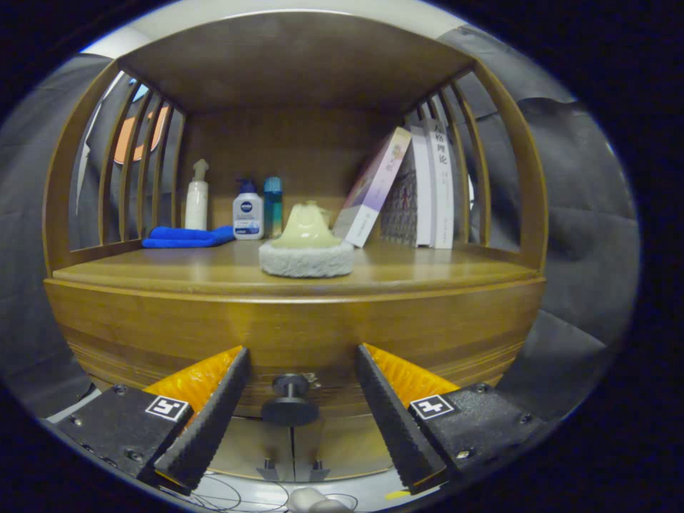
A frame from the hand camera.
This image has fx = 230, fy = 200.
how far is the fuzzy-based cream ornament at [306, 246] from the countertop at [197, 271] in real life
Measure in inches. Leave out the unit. 3.7
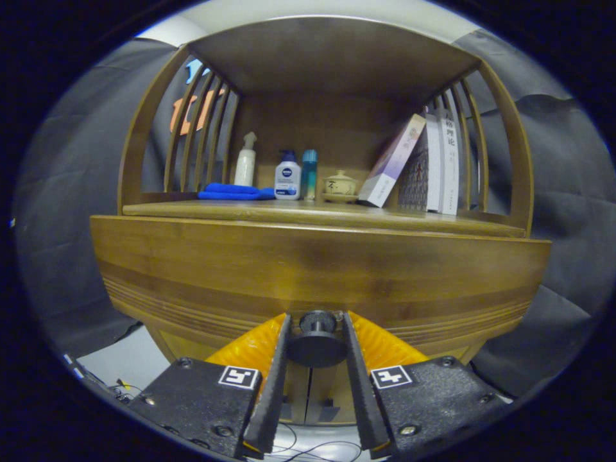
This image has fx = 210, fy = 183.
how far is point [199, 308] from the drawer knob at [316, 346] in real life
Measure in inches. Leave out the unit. 4.7
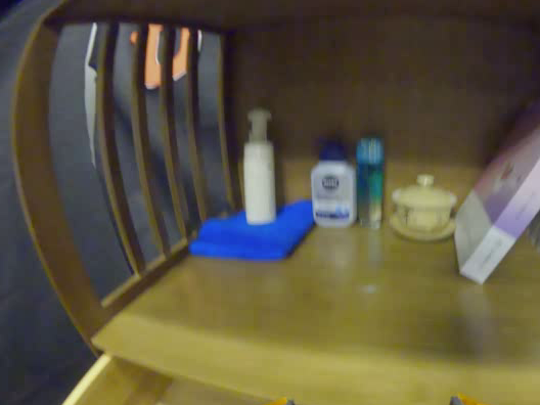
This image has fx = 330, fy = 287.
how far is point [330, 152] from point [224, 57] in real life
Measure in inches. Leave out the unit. 10.0
